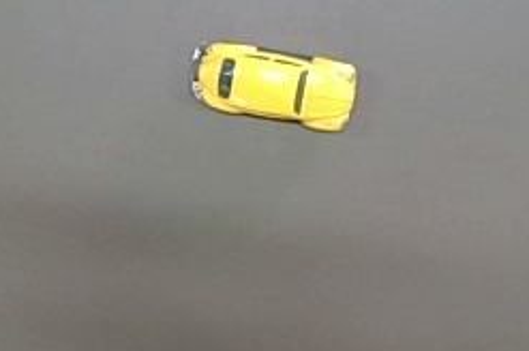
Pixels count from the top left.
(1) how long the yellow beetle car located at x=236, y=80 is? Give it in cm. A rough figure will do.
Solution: 11
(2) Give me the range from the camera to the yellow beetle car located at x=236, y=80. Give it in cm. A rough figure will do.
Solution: 55
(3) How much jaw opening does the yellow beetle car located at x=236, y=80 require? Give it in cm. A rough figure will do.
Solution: 4
